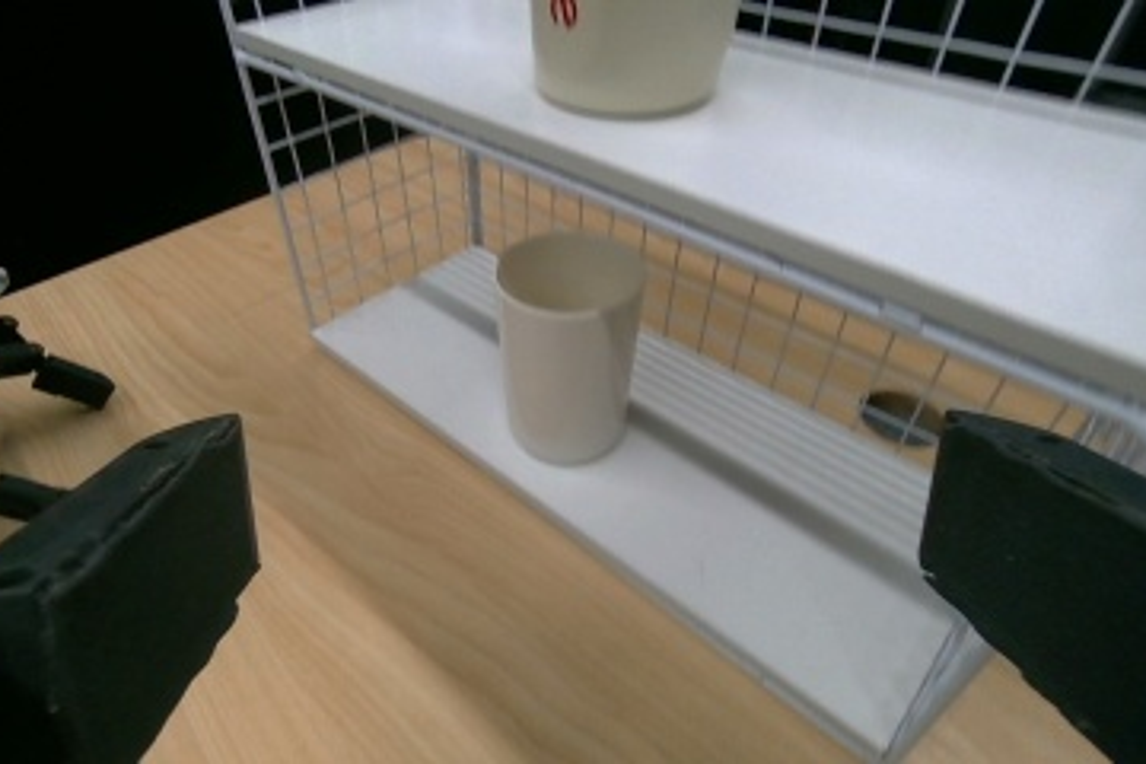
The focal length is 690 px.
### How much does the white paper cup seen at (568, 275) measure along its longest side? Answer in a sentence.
The real-world length of the white paper cup seen at (568, 275) comes to approximately 11.8 cm.

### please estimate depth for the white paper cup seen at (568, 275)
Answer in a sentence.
From the look of it, the white paper cup seen at (568, 275) is 36.0 cm from the camera.

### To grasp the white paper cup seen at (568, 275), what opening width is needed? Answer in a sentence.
The span of the white paper cup seen at (568, 275) from edge to edge is 6.4 cm.

